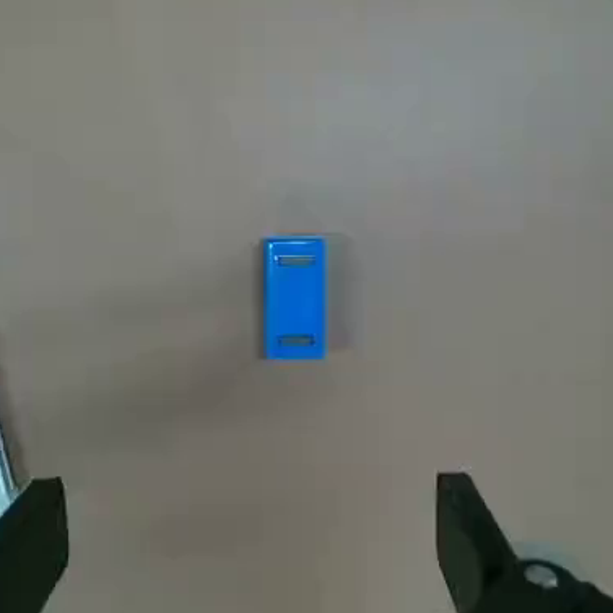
tip-to-blue eraser offset ... 0.4 inches to the right, 0.3 inches up, 15.8 inches forward
